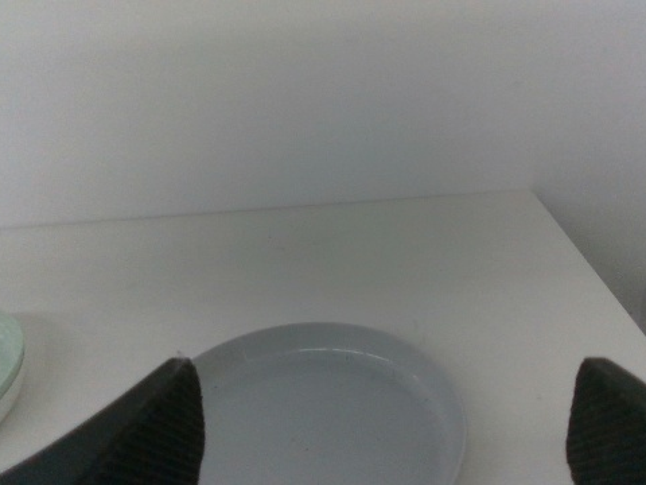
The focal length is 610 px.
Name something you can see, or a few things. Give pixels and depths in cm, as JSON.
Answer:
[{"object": "grey bowl", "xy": [314, 404], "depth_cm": 37.2}, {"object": "white bowl", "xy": [3, 404], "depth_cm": 39.1}]

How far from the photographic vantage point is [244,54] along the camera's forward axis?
1.918 feet

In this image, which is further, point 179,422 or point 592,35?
point 592,35

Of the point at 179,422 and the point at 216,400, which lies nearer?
the point at 179,422

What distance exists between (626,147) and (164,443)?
2.120 ft

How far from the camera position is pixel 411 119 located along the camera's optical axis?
61.5cm

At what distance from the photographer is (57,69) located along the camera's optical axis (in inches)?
23.32

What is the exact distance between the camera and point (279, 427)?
35.7 cm

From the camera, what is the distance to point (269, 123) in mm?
618

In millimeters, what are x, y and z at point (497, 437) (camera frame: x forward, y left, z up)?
(338, -98, -109)

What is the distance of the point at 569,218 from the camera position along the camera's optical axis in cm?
67.1

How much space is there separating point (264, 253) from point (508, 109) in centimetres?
28.6

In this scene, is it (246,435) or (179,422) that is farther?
(246,435)

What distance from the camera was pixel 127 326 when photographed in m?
0.467

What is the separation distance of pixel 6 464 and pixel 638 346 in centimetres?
39.5

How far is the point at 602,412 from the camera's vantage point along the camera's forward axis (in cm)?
10.2

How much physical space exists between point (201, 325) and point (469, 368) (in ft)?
0.656

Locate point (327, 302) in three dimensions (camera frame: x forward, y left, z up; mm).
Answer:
(479, -4, -47)
